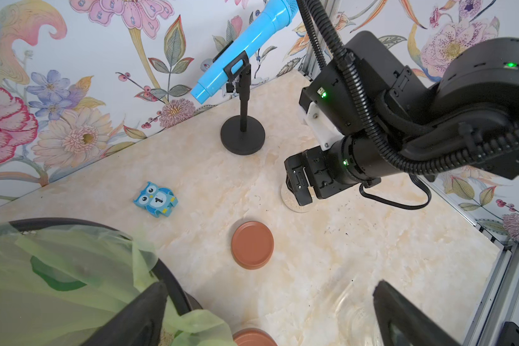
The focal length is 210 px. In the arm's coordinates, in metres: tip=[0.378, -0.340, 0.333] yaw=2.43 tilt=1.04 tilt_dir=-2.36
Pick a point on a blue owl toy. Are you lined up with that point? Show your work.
Blue owl toy: pixel (155, 200)
Where the gripper would land if it went straight down: (244, 311)
Offset right in the image ≈ -0.185 m
Offset up in the image ≈ 0.170 m
Image right, in the arm's axes = (cos(yaw), sin(yaw)) = (cos(2.43), sin(2.43)) = (-0.757, 0.653)
Image up, in the arm's axes = (-sin(yaw), cos(yaw)) = (-0.653, -0.757)
Move = offset right × image right + offset up × image up = -0.185 × (-0.757, 0.653) + 0.170 × (-0.653, -0.757) = (0.029, -0.249) m
New position = tip + move = (0.378, -0.340) + (0.029, -0.249) = (0.407, -0.589) m
Distance to move = √(0.029² + (-0.249)²) = 0.251 m
Lined up (within 0.02 m)? 0.251 ≥ 0.02, so no
